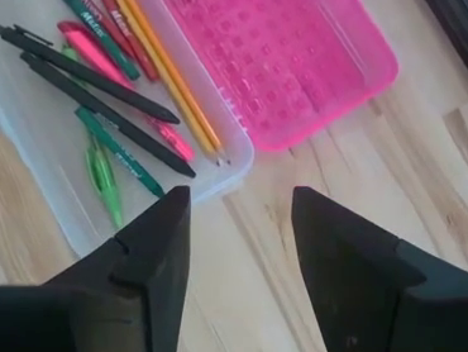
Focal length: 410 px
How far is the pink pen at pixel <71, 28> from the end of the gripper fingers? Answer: 23.7 centimetres
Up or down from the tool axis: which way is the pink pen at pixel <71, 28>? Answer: up
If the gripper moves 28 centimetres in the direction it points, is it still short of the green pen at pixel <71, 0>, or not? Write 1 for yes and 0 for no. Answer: 0
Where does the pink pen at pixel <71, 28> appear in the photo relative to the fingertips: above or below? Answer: above
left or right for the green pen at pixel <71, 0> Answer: left
